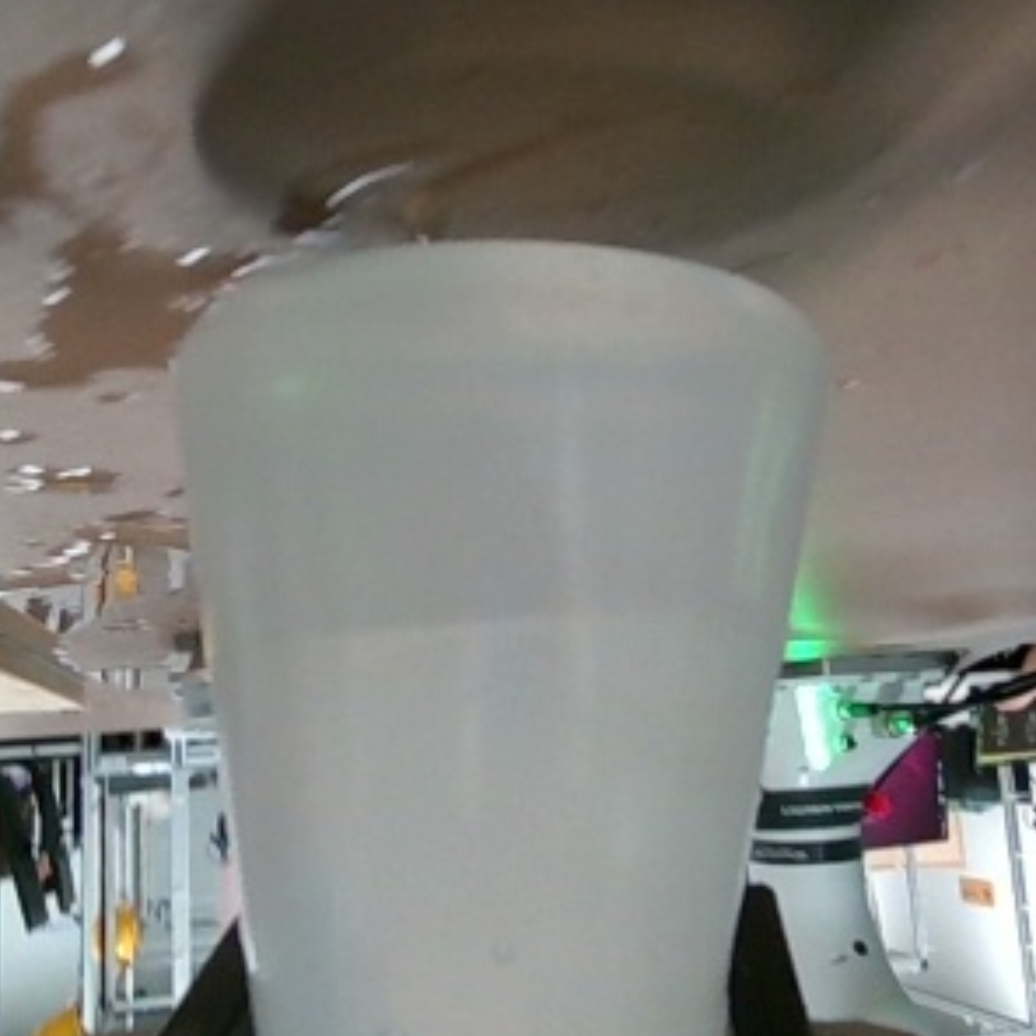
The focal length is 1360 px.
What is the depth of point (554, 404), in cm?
11.8
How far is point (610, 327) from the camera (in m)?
0.120
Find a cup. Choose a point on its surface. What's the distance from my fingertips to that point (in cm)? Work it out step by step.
Where the fingertips would meet: pixel (510, 943), depth ≈ 16.4 cm
Cup: pixel (502, 470), depth ≈ 11.8 cm
Ahead = object depth - fingertip depth = 11.8 - 16.4 = -4.6 cm
Right of the fingertips ≈ 0.2 cm
Down from the fingertips ≈ -5.8 cm
Distance = √(ahead² + right² + down²) = √((-4.6)² + 0.2² + (-5.8)²) = 7.4 cm
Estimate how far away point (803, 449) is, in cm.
13.9
